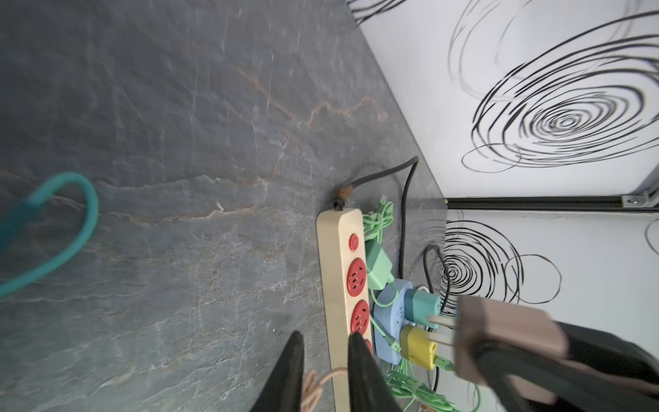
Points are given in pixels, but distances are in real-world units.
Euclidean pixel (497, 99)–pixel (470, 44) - 0.125 metres
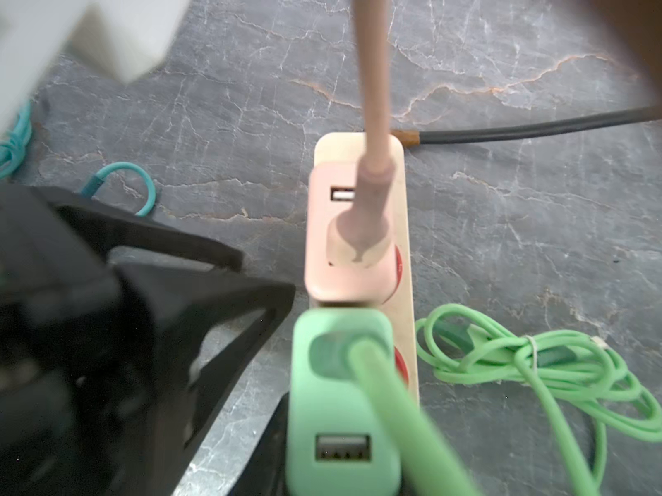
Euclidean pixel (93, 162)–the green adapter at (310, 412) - 0.201 metres
